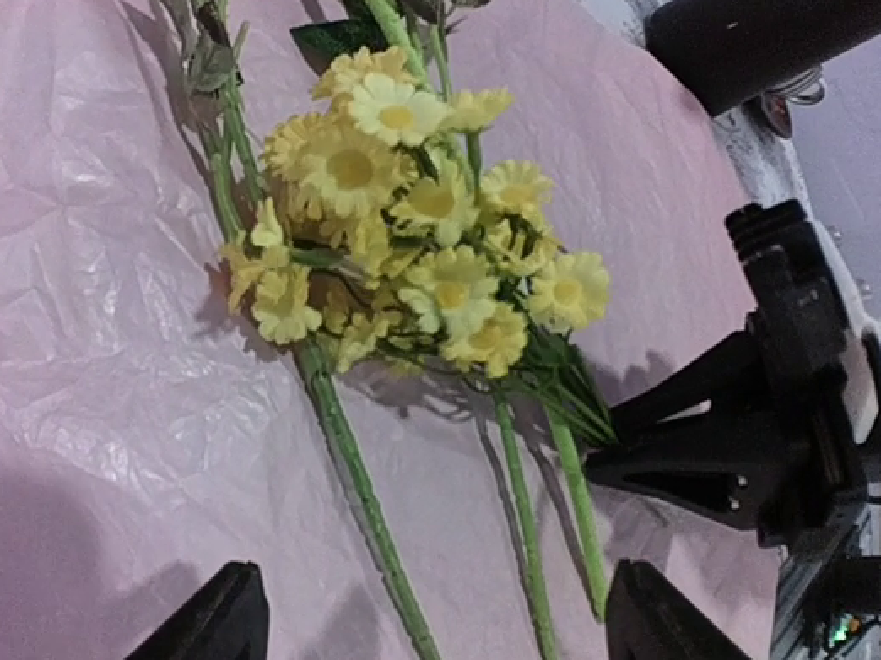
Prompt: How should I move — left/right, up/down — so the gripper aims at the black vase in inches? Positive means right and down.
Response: [9.6, -5.5]

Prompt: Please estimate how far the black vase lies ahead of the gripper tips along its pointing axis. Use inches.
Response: 11.3

